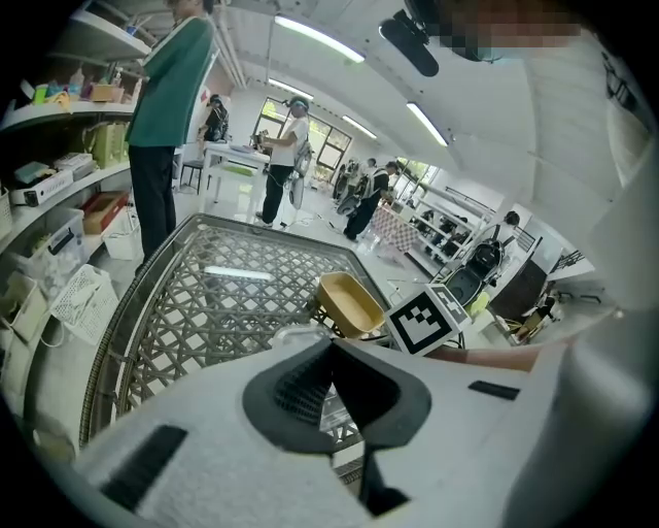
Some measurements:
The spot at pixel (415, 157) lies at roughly 4.049m from the camera.
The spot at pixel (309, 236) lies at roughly 2.167m from the camera.
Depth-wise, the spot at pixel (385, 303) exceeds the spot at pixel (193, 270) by 0.198m.
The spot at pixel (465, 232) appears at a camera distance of 2.714m.
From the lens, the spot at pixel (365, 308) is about 0.382m away.
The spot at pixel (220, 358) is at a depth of 0.180m.
